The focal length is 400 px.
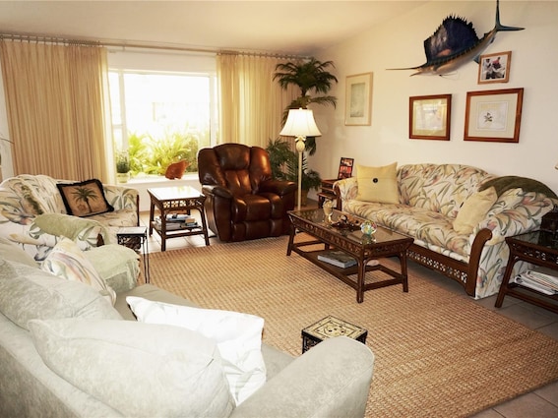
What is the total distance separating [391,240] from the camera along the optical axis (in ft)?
10.4

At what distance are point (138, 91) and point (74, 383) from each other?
6.09 meters

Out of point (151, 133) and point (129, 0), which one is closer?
point (129, 0)

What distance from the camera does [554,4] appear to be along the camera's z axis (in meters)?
3.49

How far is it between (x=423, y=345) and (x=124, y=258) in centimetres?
190

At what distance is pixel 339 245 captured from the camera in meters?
3.36

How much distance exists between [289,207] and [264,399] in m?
3.86

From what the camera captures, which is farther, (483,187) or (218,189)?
(218,189)

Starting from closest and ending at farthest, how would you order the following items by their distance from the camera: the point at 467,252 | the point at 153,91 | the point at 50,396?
the point at 50,396 < the point at 467,252 < the point at 153,91

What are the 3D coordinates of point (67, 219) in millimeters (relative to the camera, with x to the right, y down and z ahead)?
(-1401, 72, 2633)

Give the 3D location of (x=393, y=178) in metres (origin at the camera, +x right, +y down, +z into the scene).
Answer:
(1.31, -0.35, 4.67)

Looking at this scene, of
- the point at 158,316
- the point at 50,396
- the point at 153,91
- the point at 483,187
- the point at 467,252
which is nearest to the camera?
the point at 50,396

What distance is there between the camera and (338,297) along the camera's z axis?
3.27 meters

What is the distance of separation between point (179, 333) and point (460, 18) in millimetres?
4480

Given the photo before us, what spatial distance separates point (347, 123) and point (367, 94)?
1.91 ft

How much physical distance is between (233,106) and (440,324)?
480 centimetres

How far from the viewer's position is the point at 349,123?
6095 millimetres

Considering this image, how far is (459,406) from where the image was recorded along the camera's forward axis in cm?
203

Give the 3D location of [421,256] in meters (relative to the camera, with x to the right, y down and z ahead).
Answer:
(1.29, 0.43, 3.70)

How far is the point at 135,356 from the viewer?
3.04 feet

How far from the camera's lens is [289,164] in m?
6.68

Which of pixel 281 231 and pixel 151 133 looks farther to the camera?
pixel 151 133

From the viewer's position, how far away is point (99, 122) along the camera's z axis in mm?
5722
